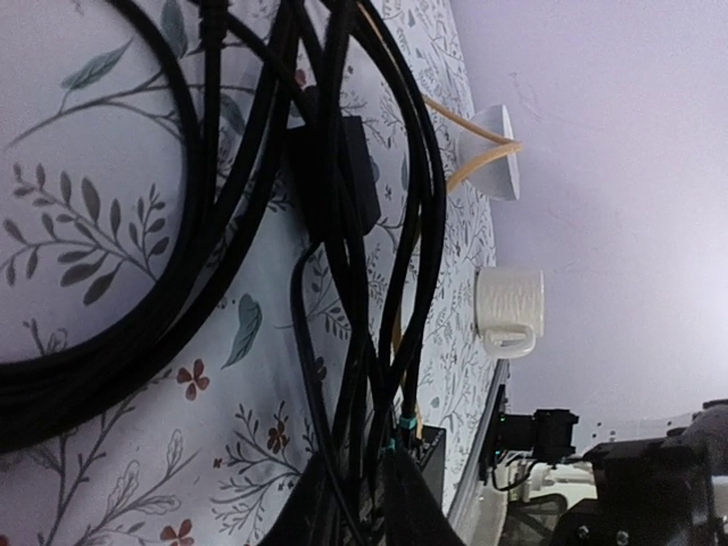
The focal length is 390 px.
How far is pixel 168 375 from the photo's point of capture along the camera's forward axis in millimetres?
103

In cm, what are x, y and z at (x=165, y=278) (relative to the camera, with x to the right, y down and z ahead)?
(-5.6, 0.3, 10.3)

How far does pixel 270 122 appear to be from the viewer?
0.14 metres

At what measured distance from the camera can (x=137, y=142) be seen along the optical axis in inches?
3.79

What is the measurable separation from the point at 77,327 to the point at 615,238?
2.456 ft

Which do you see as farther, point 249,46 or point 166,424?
point 249,46

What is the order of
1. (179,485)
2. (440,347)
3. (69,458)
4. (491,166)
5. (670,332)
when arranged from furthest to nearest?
(670,332), (491,166), (440,347), (179,485), (69,458)

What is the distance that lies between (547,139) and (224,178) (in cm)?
63.8

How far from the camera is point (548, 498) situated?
125.9 cm

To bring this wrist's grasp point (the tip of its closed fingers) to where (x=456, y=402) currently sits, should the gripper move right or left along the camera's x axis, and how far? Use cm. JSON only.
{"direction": "right", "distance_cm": 10.0}

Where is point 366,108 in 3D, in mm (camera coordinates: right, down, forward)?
(4, -100, 230)

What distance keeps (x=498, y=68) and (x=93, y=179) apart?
68.8 centimetres

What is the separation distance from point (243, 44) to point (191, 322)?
0.11 m

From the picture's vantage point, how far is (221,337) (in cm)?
12.3

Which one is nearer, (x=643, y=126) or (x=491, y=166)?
(x=491, y=166)

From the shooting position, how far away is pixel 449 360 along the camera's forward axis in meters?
0.37

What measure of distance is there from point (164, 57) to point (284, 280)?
9.6cm

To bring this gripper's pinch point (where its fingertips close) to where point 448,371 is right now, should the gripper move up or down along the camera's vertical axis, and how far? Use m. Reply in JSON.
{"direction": "down", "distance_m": 0.048}

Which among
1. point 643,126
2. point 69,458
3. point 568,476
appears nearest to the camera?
point 69,458

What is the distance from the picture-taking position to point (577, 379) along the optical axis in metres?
0.71

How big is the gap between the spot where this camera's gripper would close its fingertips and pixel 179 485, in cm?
6.0

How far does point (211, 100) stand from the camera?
0.390 ft

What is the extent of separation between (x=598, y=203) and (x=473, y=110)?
278 mm

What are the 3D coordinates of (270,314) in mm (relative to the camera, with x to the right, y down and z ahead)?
(-35, 18, 146)

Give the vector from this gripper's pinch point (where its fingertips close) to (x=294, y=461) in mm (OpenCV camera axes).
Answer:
(-29, 31, 57)

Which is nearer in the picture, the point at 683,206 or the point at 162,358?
the point at 162,358

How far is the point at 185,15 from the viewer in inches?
4.25
